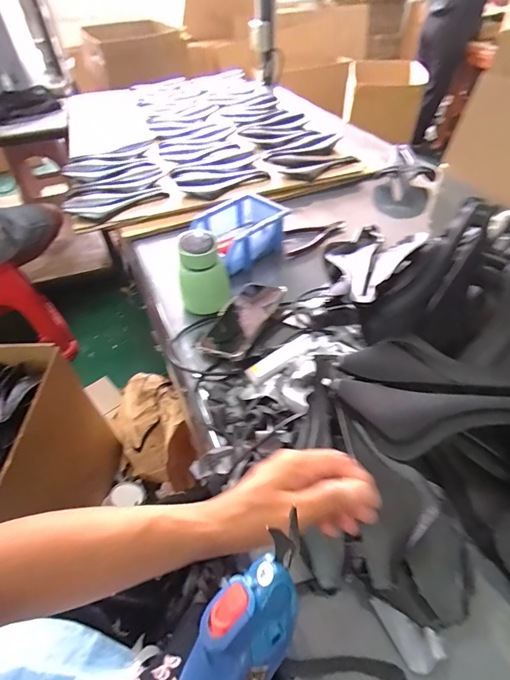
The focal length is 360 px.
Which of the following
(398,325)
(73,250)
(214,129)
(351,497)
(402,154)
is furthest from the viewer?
(73,250)

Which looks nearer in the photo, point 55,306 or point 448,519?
point 448,519

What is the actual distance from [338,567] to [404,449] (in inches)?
5.14

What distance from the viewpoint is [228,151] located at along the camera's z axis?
1.08m

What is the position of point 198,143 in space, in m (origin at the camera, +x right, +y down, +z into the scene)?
(-0.174, -0.603, 1.116)

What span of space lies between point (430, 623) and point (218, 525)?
22.6 centimetres

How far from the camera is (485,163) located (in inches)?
37.30

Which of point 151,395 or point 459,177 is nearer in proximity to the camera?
point 459,177

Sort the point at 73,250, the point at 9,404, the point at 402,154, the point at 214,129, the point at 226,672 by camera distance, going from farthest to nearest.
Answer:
the point at 73,250
the point at 214,129
the point at 402,154
the point at 9,404
the point at 226,672

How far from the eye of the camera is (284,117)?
49.11 inches

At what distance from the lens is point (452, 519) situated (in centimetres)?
33.6

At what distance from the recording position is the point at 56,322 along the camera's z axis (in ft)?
5.57

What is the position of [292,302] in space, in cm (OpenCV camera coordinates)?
(6.2, -6.1, 59.5)

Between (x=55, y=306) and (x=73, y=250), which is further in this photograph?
(x=73, y=250)

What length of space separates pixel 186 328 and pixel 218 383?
0.411 ft

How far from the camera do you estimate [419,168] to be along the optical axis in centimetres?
87.0

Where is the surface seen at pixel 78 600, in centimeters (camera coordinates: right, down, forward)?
(-14.0, 20.7, 28.8)

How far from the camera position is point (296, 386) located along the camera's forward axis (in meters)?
0.46

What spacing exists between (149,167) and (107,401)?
0.96 m

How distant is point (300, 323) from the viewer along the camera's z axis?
23.38 inches

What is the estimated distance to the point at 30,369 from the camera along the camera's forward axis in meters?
0.98

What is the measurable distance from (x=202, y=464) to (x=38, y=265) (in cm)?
208.1

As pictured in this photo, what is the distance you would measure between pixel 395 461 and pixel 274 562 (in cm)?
22.3
